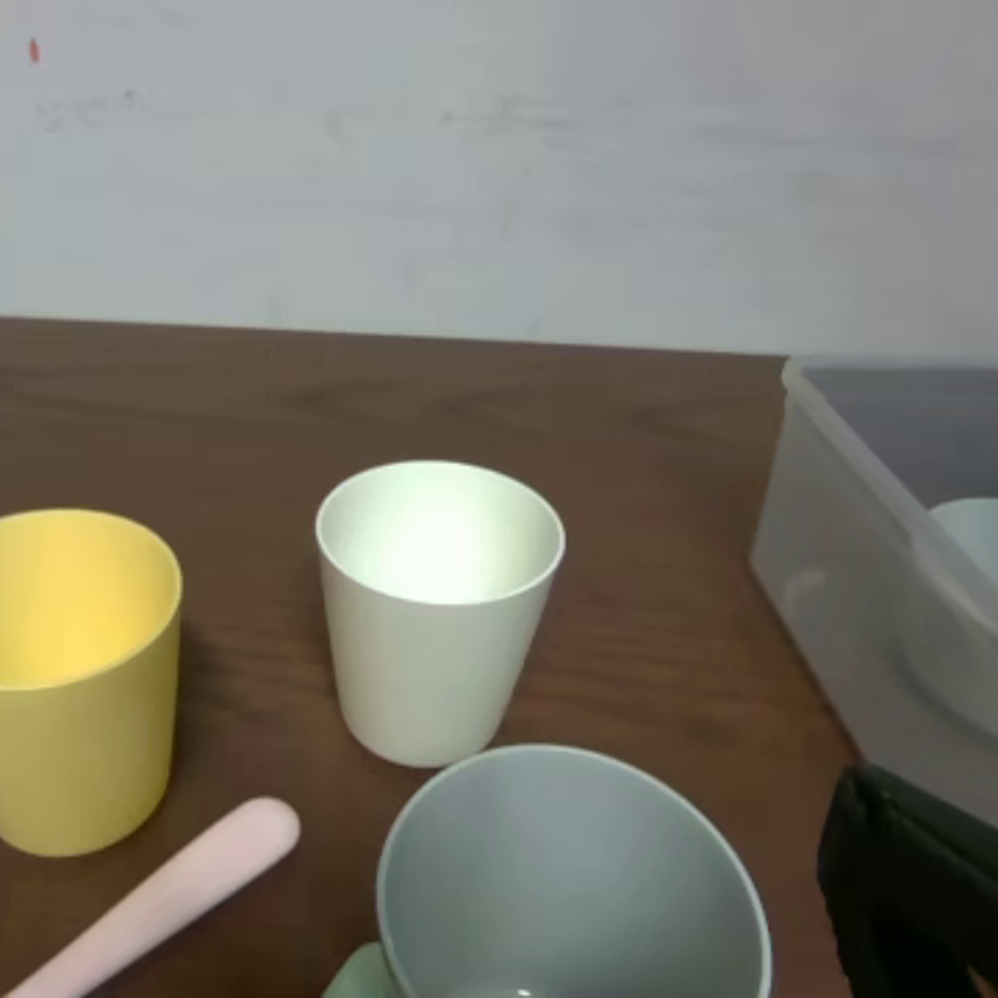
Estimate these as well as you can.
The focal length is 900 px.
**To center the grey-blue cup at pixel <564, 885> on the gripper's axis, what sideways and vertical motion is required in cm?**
It needs 4.7 cm to the right and 10.9 cm down.

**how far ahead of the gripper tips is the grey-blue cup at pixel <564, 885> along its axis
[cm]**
Around 8.5 cm to go.

